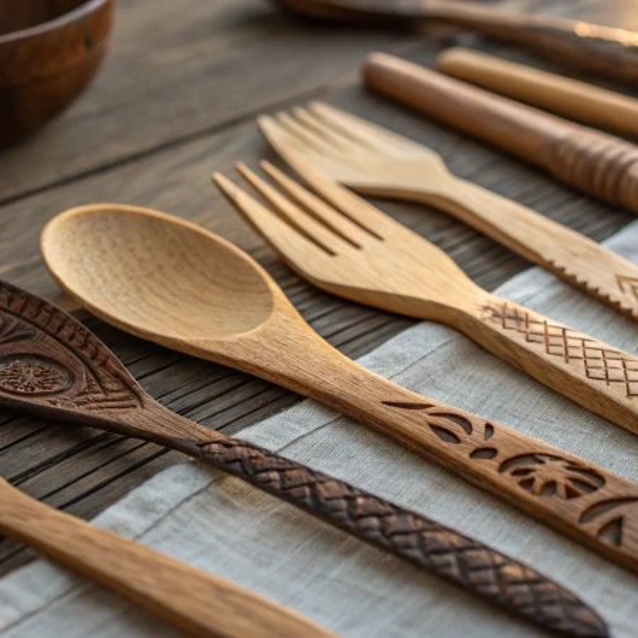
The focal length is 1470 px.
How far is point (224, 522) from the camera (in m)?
0.300
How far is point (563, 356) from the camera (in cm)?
33.2
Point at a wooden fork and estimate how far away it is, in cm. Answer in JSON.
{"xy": [552, 350], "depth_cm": 33.5}
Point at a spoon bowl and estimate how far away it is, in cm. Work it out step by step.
Location: (158, 272)
Opposite edges: (41, 236), (274, 309)
Apparent size = √((274 − 41)² + (309 − 236)²) = 244 px
Real size ≈ 6.0 cm
Depth = focal length × real size ÷ apparent size = 1470 × 6.0 ÷ 244 = 36.1 cm
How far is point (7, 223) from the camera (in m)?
0.407
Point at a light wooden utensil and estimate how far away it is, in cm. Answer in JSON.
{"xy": [285, 352], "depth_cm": 33.6}
